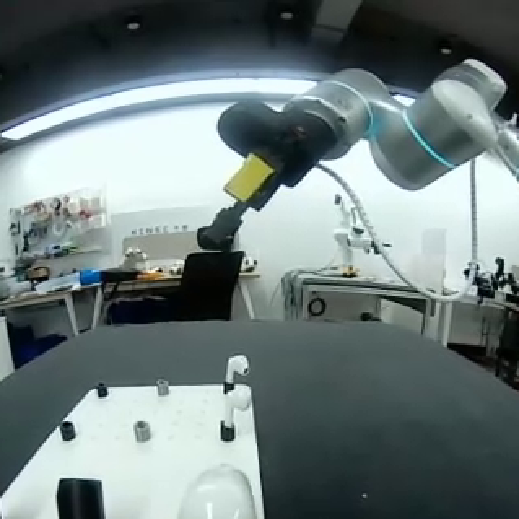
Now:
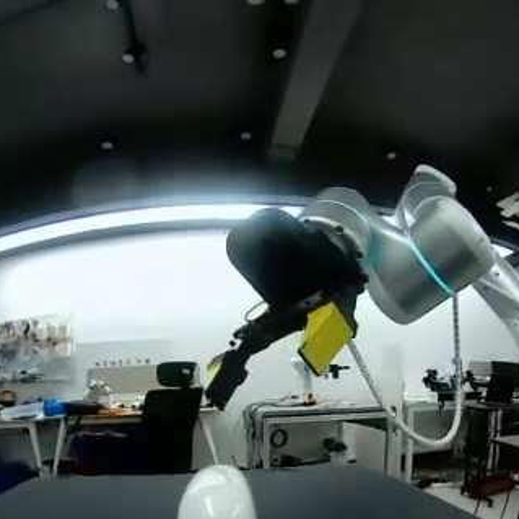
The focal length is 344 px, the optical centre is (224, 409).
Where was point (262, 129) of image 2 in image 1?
[305, 10]
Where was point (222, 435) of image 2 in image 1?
[260, 300]
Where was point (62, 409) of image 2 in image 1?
[98, 277]
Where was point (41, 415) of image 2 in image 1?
[77, 285]
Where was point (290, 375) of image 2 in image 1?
[331, 246]
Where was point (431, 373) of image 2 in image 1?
[473, 267]
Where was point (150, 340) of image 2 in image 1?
[188, 207]
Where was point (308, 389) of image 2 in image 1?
[348, 262]
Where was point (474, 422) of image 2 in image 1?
[510, 324]
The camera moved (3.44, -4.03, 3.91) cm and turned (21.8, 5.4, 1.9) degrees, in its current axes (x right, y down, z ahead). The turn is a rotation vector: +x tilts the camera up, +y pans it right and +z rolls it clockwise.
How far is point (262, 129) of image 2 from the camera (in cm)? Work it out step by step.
Match in image 1: (305, 10)
Lens distortion: too large to triangulate
Depth by eye ≈ 225.7 cm
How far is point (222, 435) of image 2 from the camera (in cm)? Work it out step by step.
Match in image 1: (260, 300)
Lens distortion: small
Corrected for the turn = (260, 300) rotated by (-21.8, -5.4, -1.9) degrees = (225, 434)
Parallax in x = 225 - 222 = 3 px, too small to triangulate
Depth by eye ≈ 303.0 cm
